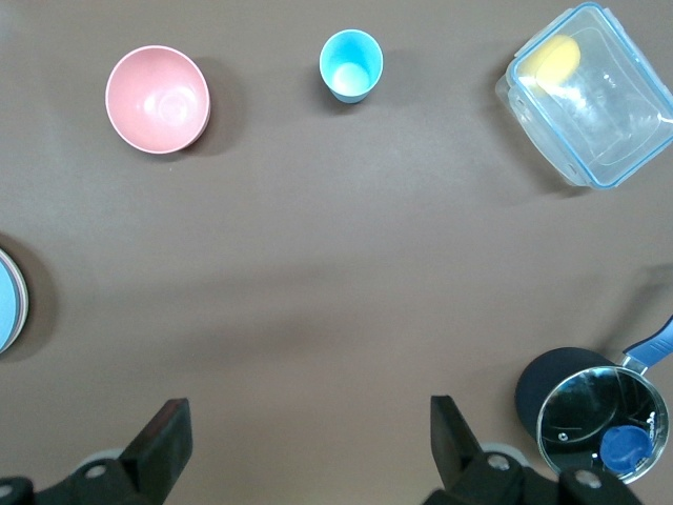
1. Tell me the distance from the viewpoint to pixel x=131, y=239. [millimeters] Reply in plain English.
It's roughly 599 mm from the lens.
2. Give me the range from the camera to pixel x=294, y=63. [millimeters] Reply in plain English.
Its depth is about 565 mm.
3. distance from camera to pixel x=321, y=240 (millimeters)? Reply in plain English.
Its depth is about 592 mm.
4. What distance is pixel x=457, y=82 from the camera at (millimeters)? Reply in plain English.
I'd say 562 mm.
